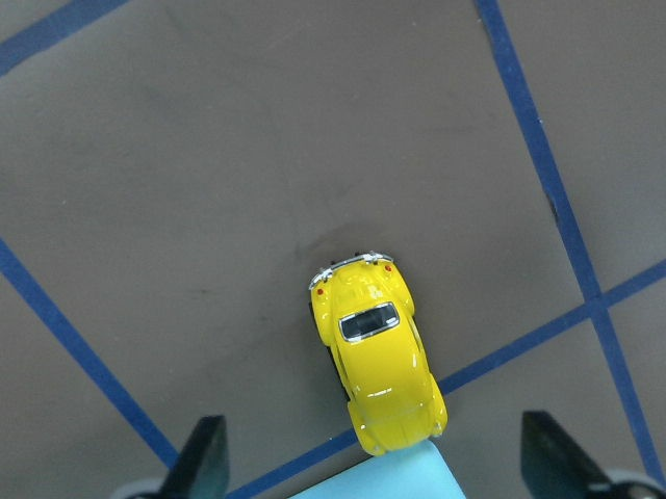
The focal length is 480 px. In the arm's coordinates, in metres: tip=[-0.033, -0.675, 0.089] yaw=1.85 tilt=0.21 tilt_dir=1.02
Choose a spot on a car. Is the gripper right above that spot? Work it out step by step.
Car: at (361, 306)
Going straight down, the gripper lands at: (345, 351)
Offset right in the image ≈ 0.008 m
Offset up in the image ≈ 0.018 m
Image right, in the arm's axes = (cos(yaw), sin(yaw)) = (cos(1.85), sin(1.85)) = (-0.276, 0.961)
Image up, in the arm's axes = (-sin(yaw), cos(yaw)) = (-0.961, -0.276)
Move = offset right × image right + offset up × image up = 0.008 × (-0.276, 0.961) + 0.018 × (-0.961, -0.276) = (-0.020, 0.003) m
Goal = tip + move = (-0.033, -0.675) + (-0.020, 0.003) = (-0.053, -0.672) m
Length of the move = √((-0.020)² + 0.003²) = 0.02022 m
Lined up (within 0.02 m)? 0.02022 ≥ 0.02, so no
